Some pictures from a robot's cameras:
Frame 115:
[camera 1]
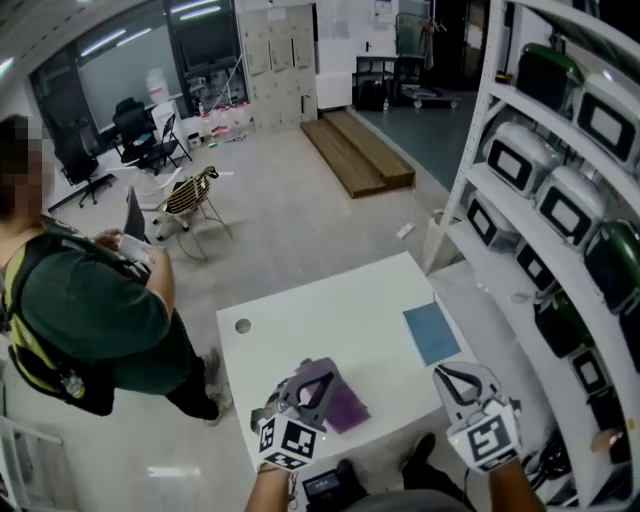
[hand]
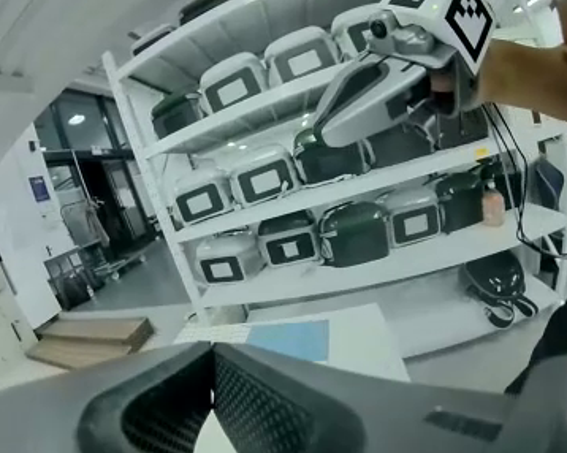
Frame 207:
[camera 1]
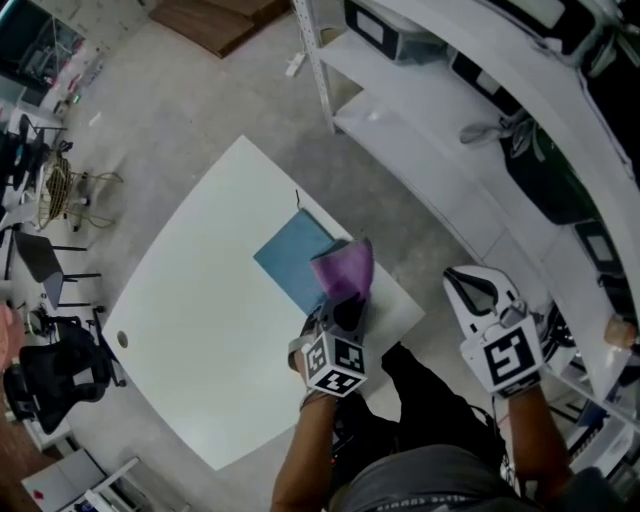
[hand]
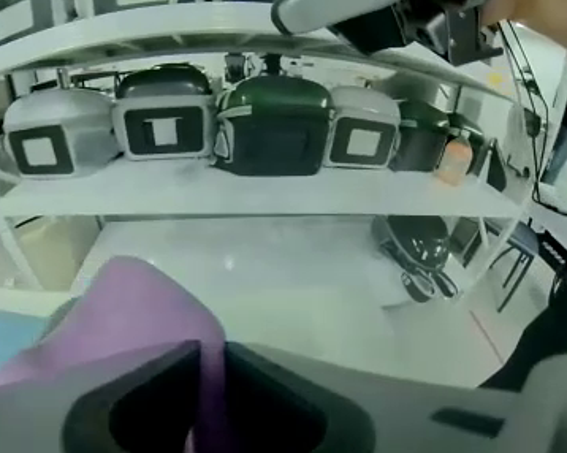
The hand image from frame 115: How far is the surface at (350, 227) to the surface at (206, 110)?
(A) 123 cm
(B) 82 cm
B
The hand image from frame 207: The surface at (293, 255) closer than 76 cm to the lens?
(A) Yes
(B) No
B
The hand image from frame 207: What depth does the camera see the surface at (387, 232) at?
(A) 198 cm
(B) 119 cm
B
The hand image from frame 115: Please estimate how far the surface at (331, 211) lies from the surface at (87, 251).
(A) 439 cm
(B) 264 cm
A
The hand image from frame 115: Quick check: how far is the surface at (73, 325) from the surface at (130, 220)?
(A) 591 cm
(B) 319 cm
B
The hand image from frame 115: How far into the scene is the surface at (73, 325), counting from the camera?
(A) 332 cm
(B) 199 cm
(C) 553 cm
B
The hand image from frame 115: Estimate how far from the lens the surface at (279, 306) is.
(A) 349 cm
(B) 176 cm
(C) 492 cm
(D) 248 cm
B
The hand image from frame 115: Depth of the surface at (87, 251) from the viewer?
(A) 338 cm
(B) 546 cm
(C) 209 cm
A
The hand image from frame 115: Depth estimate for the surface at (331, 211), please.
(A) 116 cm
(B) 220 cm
A
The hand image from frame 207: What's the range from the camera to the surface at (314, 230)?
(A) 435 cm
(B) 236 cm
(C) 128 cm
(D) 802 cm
C
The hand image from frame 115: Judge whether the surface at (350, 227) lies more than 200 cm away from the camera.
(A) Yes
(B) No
B
